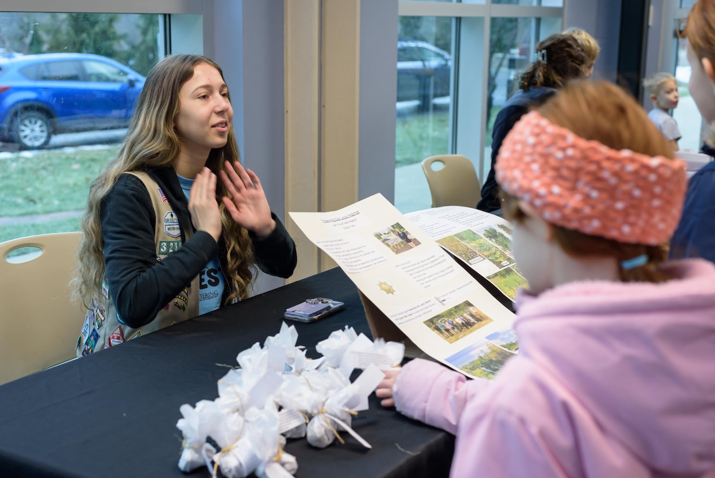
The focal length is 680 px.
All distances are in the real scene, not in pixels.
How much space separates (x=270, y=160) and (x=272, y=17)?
62cm

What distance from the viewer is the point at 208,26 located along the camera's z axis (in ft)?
9.32

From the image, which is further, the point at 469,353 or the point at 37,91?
the point at 37,91

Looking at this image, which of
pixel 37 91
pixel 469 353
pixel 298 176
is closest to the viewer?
pixel 469 353

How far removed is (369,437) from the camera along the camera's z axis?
3.37 feet

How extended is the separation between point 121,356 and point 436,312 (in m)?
0.62

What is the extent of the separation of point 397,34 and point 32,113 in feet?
6.37

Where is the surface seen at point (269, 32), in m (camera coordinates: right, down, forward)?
(-0.38, -0.89, 2.95)

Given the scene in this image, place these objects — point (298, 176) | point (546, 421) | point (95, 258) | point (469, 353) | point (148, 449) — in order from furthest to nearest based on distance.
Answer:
point (298, 176) > point (95, 258) > point (469, 353) > point (148, 449) > point (546, 421)

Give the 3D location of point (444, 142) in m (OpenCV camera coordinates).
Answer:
(0.63, -0.69, 4.92)

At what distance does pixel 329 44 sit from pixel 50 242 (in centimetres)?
166

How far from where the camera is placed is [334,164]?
316 centimetres

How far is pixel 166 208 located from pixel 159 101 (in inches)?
11.5

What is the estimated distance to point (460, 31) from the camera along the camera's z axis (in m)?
4.70

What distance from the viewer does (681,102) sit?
299 inches

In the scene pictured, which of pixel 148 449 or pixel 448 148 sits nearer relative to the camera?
pixel 148 449

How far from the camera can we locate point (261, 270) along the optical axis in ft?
6.55

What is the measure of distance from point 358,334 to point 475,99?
3.62 meters

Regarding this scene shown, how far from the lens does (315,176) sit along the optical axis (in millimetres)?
3064

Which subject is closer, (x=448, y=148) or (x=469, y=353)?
(x=469, y=353)

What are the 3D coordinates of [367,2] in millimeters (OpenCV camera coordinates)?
(49, -1195, 3468)

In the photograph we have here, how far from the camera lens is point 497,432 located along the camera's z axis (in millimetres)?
699

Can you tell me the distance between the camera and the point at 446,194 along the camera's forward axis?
3.32 meters
